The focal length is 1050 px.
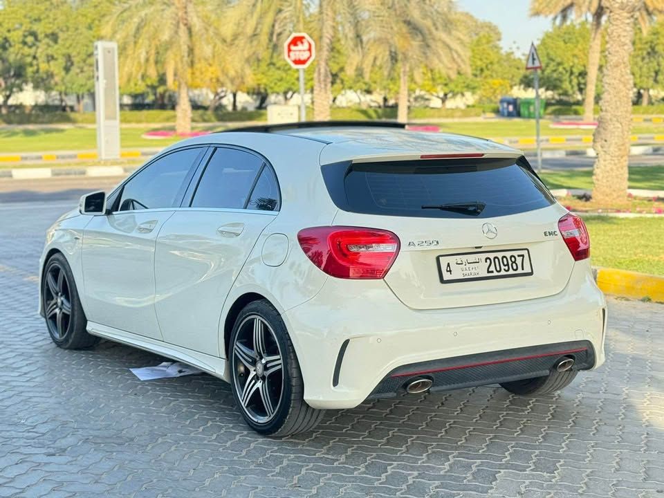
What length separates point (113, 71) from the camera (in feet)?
101

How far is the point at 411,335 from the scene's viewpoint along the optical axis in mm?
4918

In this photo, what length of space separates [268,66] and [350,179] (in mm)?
72981

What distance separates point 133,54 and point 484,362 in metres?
37.9

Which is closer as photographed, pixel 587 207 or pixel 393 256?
pixel 393 256

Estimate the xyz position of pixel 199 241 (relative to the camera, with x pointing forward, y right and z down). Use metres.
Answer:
(5.90, -0.75, -0.04)

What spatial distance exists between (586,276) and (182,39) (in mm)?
36356

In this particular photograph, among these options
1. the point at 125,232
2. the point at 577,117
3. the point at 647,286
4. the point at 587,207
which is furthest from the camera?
the point at 577,117

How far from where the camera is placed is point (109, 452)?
17.1 ft

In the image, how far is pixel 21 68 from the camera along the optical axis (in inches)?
2847

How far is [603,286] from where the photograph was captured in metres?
9.88

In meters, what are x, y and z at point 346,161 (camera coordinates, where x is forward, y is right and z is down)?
(5.28, 0.07, -0.44)

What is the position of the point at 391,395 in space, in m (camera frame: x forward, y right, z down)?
(5.02, 0.28, 0.70)

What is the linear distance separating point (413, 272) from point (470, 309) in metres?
0.35

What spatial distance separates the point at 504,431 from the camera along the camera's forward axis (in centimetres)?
554

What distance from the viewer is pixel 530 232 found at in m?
5.30

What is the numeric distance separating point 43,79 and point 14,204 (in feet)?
192

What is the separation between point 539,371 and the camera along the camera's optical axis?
534cm

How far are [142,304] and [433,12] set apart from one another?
142ft

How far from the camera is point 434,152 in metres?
5.35

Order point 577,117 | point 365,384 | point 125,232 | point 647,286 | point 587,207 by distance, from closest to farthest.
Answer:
point 365,384, point 125,232, point 647,286, point 587,207, point 577,117

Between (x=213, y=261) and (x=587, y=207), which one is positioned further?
(x=587, y=207)

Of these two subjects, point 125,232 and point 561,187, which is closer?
point 125,232
